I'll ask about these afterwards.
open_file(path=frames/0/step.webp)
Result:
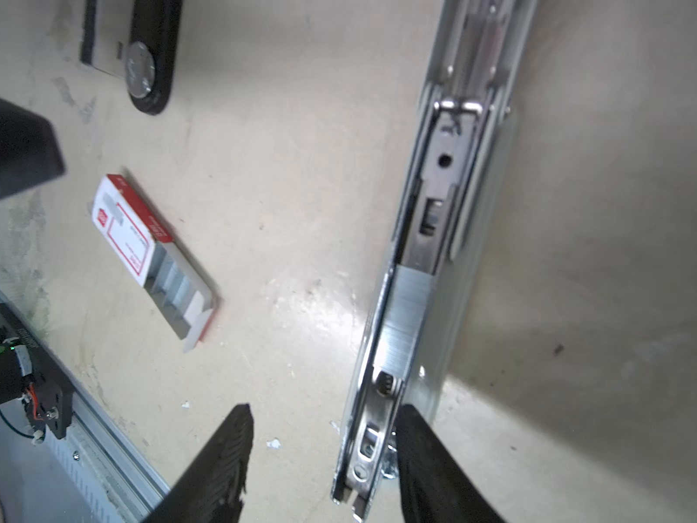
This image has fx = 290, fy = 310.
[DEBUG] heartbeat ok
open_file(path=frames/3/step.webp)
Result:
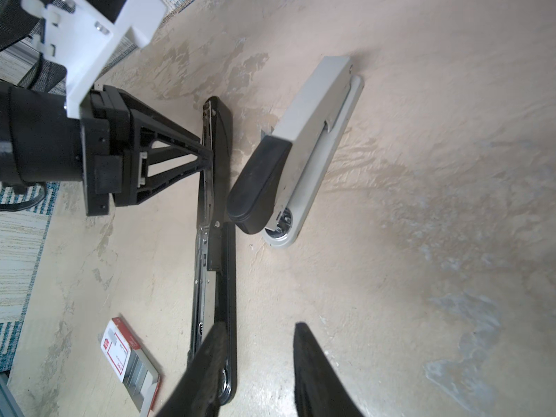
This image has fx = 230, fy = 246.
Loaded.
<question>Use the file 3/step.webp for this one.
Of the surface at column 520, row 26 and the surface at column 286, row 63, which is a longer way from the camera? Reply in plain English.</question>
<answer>The farther one is the surface at column 286, row 63.</answer>
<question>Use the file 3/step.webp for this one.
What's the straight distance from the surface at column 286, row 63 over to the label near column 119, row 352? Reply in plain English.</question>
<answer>Looks like 37.7 centimeters.</answer>
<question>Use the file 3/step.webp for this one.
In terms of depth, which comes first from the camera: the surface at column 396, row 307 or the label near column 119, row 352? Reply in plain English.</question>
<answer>The surface at column 396, row 307 is closest.</answer>
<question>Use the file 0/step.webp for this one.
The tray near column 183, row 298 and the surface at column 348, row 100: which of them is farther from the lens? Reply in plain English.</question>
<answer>It would be the tray near column 183, row 298.</answer>
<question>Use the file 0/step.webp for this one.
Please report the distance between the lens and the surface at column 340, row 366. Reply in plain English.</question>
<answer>About 14.4 centimeters.</answer>
